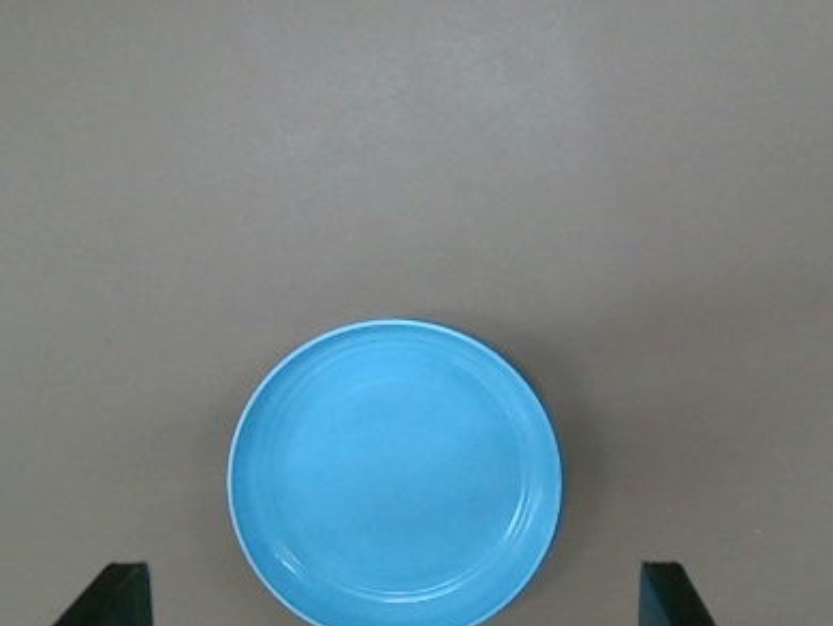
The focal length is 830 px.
What's the fingertip-to-target distance if the target is the blue plate seen at x=394, y=479?
1: 0.103 m 2: 0.353 m 3: 0.191 m 4: 0.652 m
-> 2
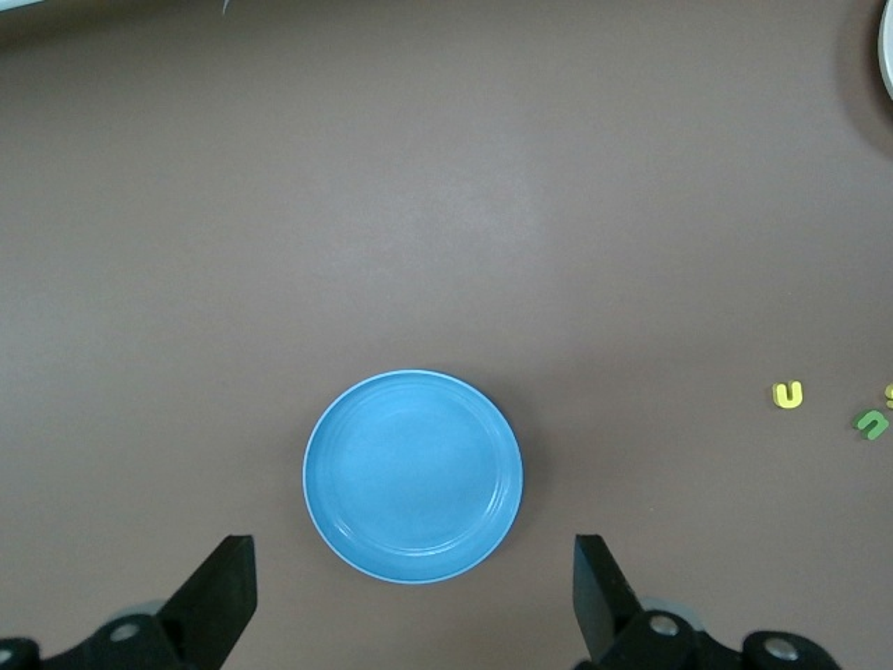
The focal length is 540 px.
What's the fingertip-to-target distance if the target is the blue plate seen at x=413, y=475?
1: 0.180 m 2: 0.348 m 3: 0.093 m
-> 2
